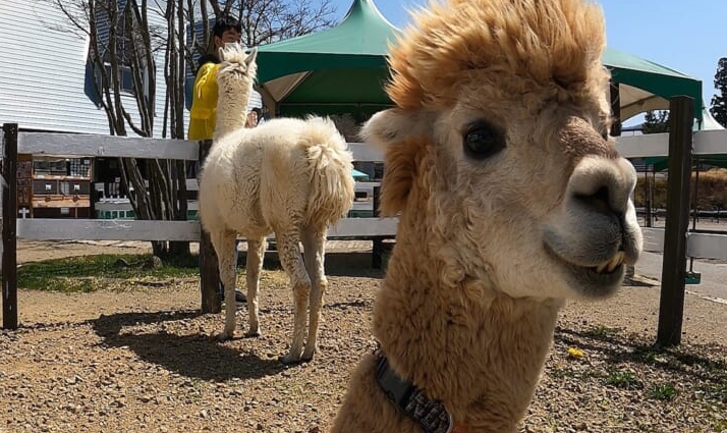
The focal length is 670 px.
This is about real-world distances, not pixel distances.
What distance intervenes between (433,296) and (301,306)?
11.8 ft

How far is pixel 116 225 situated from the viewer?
665 cm

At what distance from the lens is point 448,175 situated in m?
1.75

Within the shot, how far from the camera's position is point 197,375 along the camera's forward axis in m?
4.82

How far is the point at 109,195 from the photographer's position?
2129 centimetres

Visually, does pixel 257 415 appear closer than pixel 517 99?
No

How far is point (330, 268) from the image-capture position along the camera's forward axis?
10.9 m

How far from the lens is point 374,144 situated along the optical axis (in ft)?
6.29

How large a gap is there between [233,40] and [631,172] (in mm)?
5891

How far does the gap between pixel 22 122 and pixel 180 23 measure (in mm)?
9174

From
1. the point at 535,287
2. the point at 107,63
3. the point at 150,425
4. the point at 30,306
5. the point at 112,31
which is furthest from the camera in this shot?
the point at 107,63

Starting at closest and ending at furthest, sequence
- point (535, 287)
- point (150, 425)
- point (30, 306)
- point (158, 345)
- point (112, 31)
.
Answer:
point (535, 287) < point (150, 425) < point (158, 345) < point (30, 306) < point (112, 31)

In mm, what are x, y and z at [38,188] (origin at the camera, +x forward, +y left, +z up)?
(19993, 9944, 839)

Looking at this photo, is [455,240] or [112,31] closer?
[455,240]

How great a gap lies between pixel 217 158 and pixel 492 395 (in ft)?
14.4

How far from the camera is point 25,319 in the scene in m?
6.54

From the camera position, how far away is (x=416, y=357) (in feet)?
5.34

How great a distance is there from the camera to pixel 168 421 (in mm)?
3940

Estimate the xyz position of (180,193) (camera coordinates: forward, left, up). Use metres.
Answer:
(7.60, 2.11, 0.27)

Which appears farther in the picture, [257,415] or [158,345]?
[158,345]

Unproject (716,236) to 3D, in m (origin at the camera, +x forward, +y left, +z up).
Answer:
(5.91, -3.07, -0.18)

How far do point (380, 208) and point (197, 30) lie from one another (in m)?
16.3

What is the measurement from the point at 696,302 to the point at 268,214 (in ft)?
20.8
